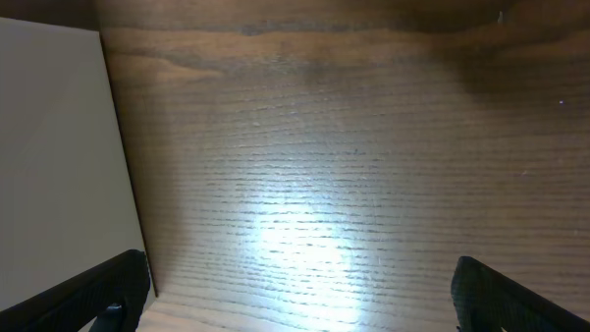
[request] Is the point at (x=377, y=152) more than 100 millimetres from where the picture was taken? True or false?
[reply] True
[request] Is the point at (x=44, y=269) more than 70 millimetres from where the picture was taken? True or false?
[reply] True
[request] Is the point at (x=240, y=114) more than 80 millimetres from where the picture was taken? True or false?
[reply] True
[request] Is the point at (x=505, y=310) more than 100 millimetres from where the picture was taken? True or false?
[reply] False
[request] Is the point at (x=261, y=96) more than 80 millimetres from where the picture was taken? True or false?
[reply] True
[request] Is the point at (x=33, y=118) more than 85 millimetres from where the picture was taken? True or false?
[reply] True
